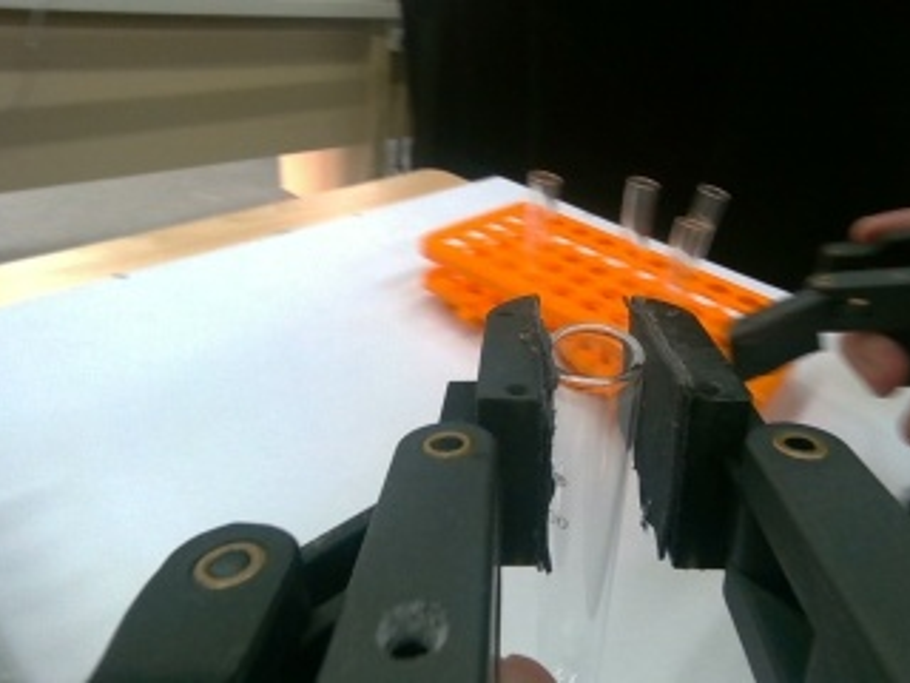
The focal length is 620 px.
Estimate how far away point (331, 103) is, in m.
1.742
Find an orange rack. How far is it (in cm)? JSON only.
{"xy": [567, 263], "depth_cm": 41.6}
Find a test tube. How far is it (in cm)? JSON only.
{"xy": [578, 510], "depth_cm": 9.4}
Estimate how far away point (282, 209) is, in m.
0.596
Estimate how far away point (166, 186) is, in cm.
218.6
